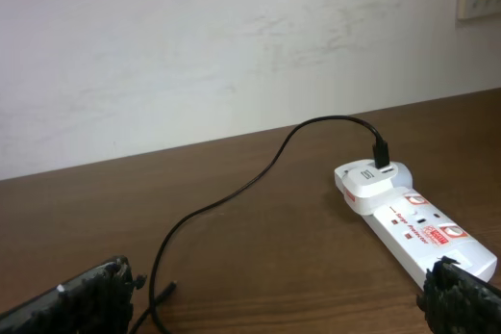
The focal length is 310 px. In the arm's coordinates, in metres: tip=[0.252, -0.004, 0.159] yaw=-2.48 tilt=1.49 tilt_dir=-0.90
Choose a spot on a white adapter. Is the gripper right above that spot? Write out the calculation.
White adapter: pixel (418, 233)
Going straight down, the gripper lands: below the picture
Error right in the picture ≈ 0.100 m
Error up in the picture ≈ 0.156 m
Picture right, in the arm's axes = (cos(yaw), sin(yaw)) = (cos(-2.48), sin(-2.48)) = (-0.789, -0.614)
Picture up, in the arm's axes = (-sin(yaw), cos(yaw)) = (0.614, -0.789)
Move = error right × picture right + error up × picture up = 0.100 × (-0.789, -0.614) + 0.156 × (0.614, -0.789) = (0.017, -0.184) m
Goal = tip + move = (0.252, -0.004) + (0.017, -0.184) = (0.269, -0.188) m
Length of the move = √(0.017² + (-0.184)²) = 0.185 m
Lined up (within 0.02 m)? 0.185 ≥ 0.02, so no
